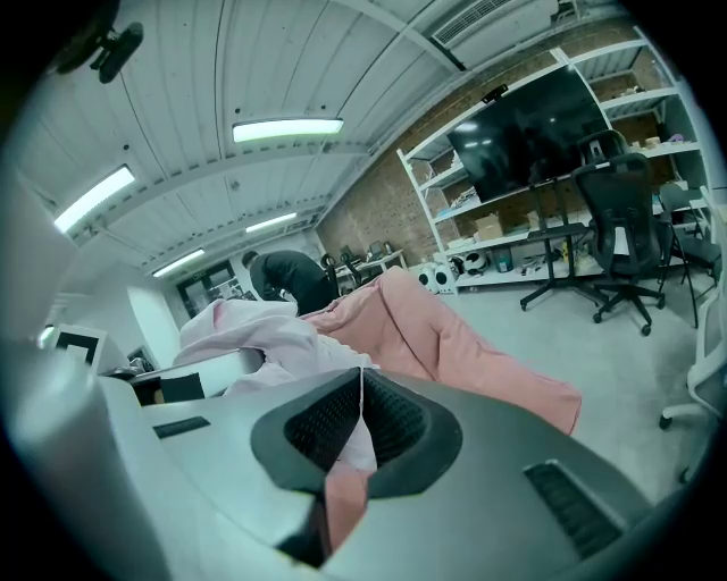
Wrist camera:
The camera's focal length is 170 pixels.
- Is the surface at (233, 258) set back farther from the camera than the surface at (397, 202)?
Options: Yes | No
- Yes
- Find the real distance, not the image one, between the surface at (316, 249) and the surface at (518, 278).
Options: 32.2 feet | 16.1 feet | 8.0 feet
- 16.1 feet
- Compare the depth of the surface at (316, 249) and the surface at (518, 278). Which is farther?
Options: the surface at (518, 278) | the surface at (316, 249)
- the surface at (316, 249)
- Work out how far the surface at (471, 314) is from the camera's viewpoint.
Options: 5.3 feet | 8.0 feet
- 5.3 feet
- What is the direct line distance between the surface at (471, 314) and the surface at (269, 227)?
Options: 29.3 feet | 54.9 feet | 15.6 feet
- 15.6 feet
- Need the farther of the surface at (269, 227) and the surface at (239, 221) from the camera.
Options: the surface at (269, 227) | the surface at (239, 221)
- the surface at (269, 227)
- Length of the straight line joining the surface at (397, 202) and the surface at (233, 258)?
Options: 63.6 feet | 14.4 feet | 23.6 feet | 38.7 feet
- 14.4 feet
